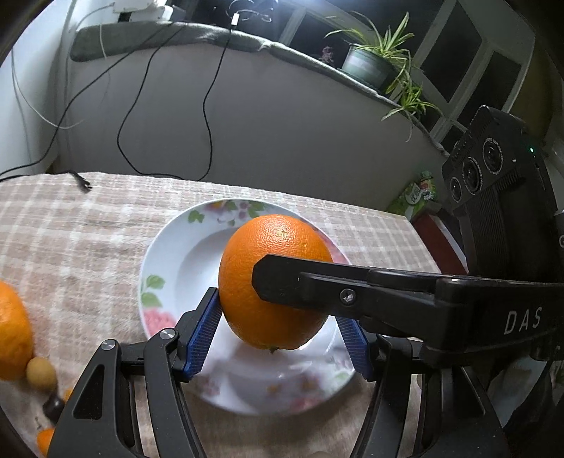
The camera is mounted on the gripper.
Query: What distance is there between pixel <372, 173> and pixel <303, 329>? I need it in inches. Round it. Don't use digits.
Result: twenty-eight inches
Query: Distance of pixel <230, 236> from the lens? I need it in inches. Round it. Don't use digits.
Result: seven inches
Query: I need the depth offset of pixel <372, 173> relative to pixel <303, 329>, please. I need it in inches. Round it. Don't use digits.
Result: twenty-three inches
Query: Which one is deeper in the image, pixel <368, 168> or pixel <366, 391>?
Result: pixel <368, 168>
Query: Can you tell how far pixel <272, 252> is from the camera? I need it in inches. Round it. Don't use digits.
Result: four inches
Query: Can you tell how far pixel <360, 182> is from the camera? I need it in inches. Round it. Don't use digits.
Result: twenty-seven inches
